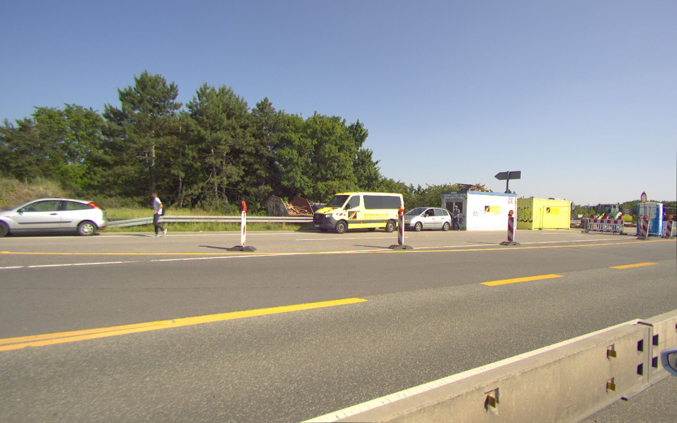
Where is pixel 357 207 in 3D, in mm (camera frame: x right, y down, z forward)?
(933, -362, 19651)

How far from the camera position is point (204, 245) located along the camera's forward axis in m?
11.1

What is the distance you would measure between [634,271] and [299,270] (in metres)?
9.02

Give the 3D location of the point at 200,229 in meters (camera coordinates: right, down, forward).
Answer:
(-7.26, 0.75, 17.85)

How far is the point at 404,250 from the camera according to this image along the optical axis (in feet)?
38.2

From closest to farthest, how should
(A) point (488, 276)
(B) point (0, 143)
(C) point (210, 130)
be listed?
(A) point (488, 276) < (C) point (210, 130) < (B) point (0, 143)

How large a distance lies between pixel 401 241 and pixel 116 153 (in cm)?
2691

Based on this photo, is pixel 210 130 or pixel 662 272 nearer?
pixel 662 272

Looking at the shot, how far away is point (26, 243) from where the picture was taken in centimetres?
1020

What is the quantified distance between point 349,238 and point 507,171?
2705 cm

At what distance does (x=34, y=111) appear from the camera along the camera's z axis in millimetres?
36346

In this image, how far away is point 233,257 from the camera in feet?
29.7

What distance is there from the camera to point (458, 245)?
1336 centimetres

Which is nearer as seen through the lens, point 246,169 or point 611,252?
point 611,252

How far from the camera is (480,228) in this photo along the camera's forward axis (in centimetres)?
2482

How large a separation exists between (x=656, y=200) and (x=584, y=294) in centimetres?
2493

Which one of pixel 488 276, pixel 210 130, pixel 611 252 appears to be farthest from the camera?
pixel 210 130

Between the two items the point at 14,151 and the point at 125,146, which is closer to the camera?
the point at 125,146

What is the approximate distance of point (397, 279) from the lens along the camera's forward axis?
24.5ft

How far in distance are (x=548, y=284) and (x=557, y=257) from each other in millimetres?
4900

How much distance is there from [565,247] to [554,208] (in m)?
19.6

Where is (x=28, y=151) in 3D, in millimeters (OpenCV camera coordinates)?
(-30509, -5925, 33891)

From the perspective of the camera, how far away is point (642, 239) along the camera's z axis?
1959 cm
